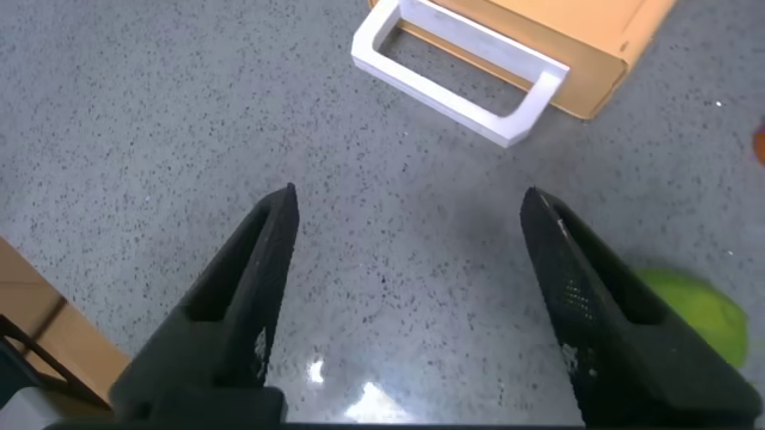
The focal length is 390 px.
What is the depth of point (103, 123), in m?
0.36
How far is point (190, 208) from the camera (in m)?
0.33
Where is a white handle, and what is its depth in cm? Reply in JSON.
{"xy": [503, 129], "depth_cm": 25.2}
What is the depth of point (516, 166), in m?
0.29
